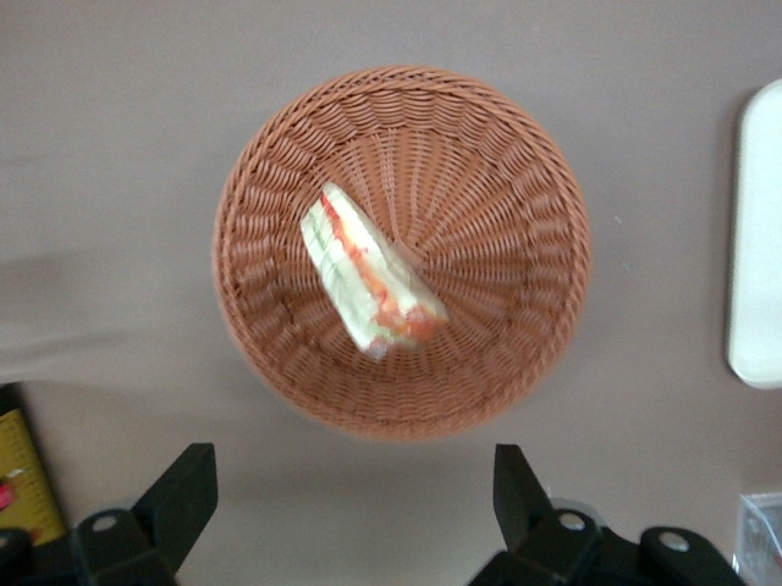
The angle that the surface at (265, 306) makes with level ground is 61 degrees.
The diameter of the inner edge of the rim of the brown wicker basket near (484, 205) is 274 mm.
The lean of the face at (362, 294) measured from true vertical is 39 degrees.
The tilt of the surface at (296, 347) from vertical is 34 degrees.
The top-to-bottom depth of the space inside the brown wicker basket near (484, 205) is 46 mm.
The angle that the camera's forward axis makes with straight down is 13 degrees.
